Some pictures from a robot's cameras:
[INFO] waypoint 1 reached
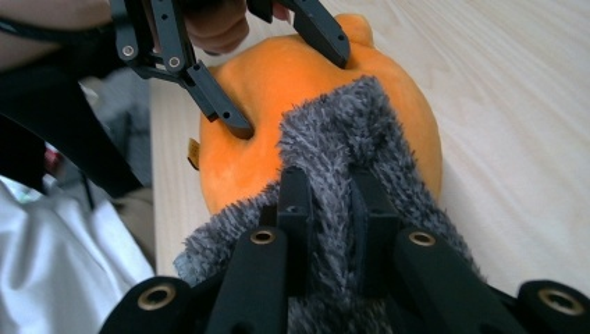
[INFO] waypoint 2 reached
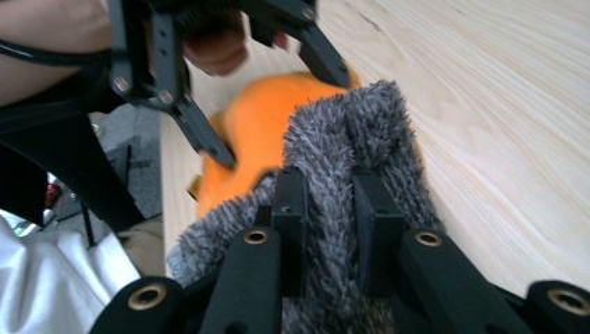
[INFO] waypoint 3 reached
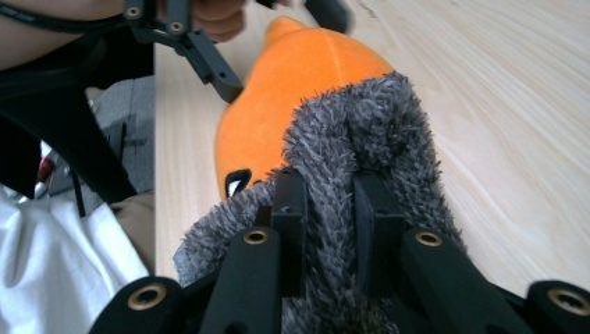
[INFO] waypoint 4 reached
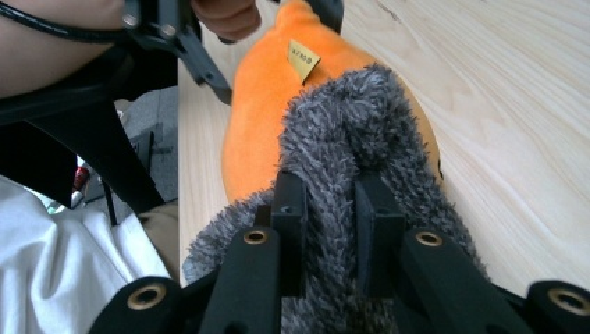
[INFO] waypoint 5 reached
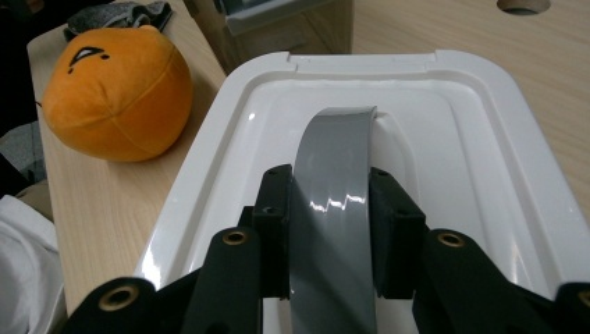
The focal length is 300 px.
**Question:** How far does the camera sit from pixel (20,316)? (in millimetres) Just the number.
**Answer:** 316

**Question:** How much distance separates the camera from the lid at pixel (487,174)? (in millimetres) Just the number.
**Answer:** 126

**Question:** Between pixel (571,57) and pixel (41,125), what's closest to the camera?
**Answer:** pixel (571,57)

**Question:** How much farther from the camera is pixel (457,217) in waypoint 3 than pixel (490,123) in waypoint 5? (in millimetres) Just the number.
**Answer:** 43

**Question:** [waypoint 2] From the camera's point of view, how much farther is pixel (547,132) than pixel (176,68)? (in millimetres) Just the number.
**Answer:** 59

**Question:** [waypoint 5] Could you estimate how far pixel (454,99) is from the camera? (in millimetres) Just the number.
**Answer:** 165

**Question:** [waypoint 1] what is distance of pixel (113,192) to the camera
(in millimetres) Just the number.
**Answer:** 501

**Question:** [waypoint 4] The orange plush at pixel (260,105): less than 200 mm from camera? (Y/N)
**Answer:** Y

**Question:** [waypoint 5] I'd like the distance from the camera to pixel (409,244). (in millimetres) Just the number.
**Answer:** 65

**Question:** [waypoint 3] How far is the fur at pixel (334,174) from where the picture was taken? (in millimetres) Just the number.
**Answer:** 83

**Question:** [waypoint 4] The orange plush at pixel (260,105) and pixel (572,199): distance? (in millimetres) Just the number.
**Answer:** 189

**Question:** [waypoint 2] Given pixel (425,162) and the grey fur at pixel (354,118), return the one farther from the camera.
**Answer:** pixel (425,162)

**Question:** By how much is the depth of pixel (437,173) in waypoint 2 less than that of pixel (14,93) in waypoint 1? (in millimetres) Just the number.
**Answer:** 107

